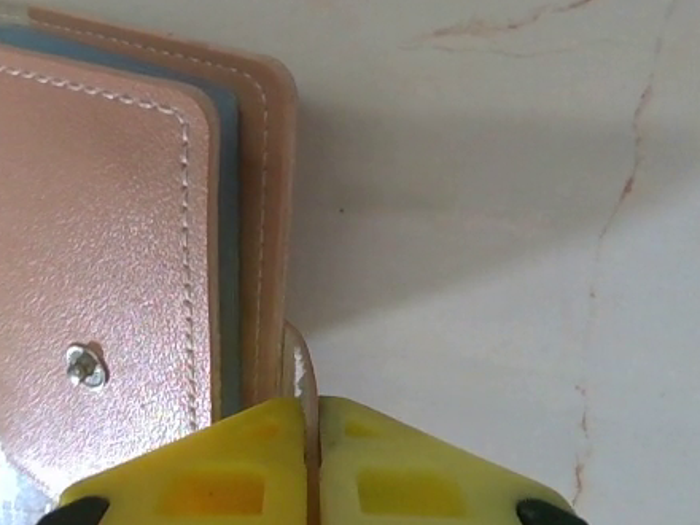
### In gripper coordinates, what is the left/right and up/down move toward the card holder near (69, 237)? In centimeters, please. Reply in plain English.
To center the card holder near (69, 237) on the tool axis, the gripper moves 3.8 cm left and 2.4 cm up.

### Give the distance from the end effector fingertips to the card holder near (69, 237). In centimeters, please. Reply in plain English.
The card holder near (69, 237) sits 4.8 cm from the gripper's fingertips.

